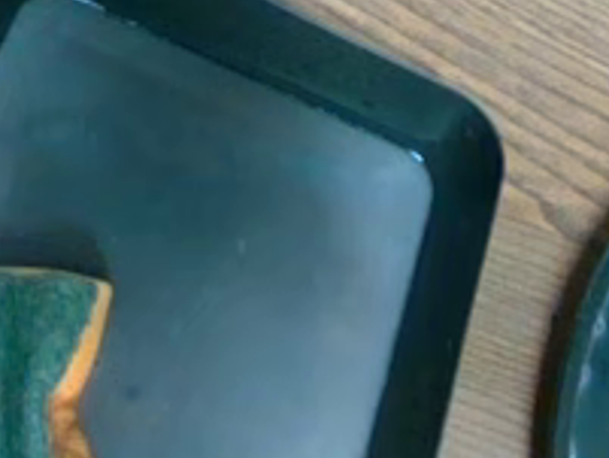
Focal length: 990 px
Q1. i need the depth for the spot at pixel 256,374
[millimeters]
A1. Looks like 338 millimeters.

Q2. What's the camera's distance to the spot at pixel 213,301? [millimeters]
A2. The depth is 340 millimeters.

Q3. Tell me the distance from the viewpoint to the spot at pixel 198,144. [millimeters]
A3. About 355 millimeters.

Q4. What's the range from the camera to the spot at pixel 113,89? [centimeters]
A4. It's about 34.9 centimeters away.

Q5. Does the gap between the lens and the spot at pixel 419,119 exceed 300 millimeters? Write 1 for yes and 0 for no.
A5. 1

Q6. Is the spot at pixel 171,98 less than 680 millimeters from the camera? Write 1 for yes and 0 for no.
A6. 1

